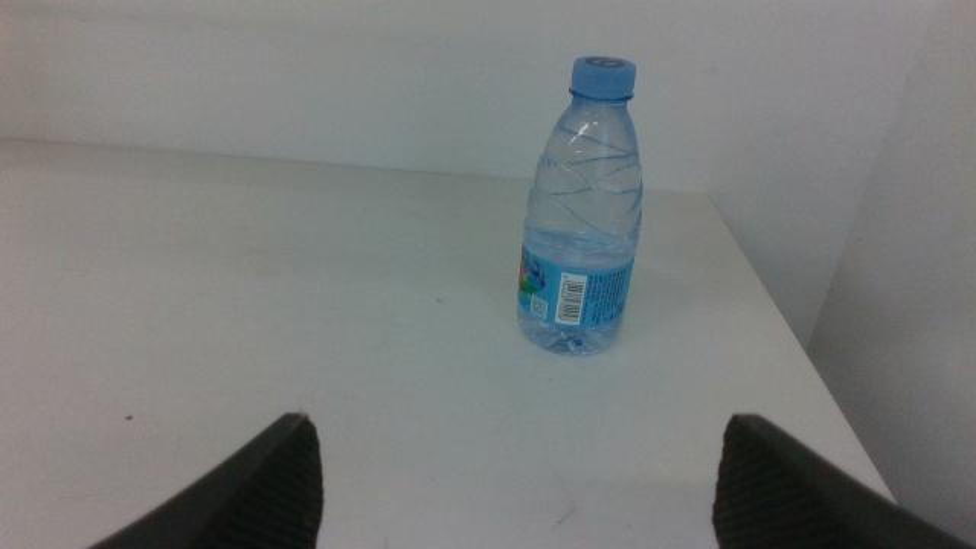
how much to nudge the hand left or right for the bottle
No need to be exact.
45 millimeters right
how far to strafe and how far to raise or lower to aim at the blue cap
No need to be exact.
51 millimeters right and 44 millimeters up
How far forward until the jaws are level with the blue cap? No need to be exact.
261 millimeters
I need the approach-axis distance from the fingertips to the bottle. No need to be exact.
259 millimeters
